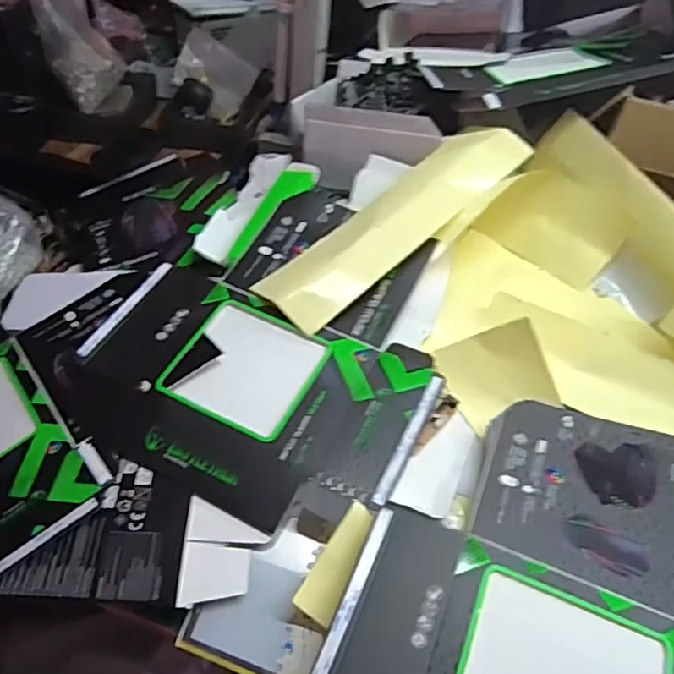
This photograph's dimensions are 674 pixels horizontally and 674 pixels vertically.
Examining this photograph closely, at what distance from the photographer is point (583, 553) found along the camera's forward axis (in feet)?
1.455

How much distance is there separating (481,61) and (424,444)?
59.3 centimetres

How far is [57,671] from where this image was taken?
0.934 meters

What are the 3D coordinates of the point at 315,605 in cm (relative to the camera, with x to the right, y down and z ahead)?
(-1.6, 19.6, 41.4)

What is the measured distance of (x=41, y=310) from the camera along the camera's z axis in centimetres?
61.1

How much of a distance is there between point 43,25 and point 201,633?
2.800 ft

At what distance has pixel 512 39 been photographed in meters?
1.022

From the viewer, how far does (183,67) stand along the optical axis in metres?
0.946

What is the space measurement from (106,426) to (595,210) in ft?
1.829

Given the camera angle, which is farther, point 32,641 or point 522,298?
point 32,641

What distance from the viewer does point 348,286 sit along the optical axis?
600 mm

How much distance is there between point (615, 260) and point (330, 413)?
37.2 cm

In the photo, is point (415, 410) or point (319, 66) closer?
point (415, 410)

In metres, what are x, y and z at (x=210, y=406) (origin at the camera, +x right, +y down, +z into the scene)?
(-0.114, 0.062, 0.512)

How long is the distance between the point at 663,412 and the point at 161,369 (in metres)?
0.473

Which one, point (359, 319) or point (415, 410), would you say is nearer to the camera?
point (415, 410)

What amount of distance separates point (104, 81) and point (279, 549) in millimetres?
771

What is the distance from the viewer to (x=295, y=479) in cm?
47.5

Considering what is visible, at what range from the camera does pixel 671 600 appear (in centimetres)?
42.3

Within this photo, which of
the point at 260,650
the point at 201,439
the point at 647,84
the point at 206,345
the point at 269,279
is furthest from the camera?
the point at 647,84

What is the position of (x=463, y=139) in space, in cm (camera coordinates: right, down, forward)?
(14.3, -22.6, 72.1)

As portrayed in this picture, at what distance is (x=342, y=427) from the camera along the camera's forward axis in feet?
1.672

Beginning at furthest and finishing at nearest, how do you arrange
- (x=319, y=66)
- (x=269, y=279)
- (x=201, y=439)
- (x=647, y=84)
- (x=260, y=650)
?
(x=319, y=66) > (x=647, y=84) > (x=269, y=279) > (x=201, y=439) > (x=260, y=650)
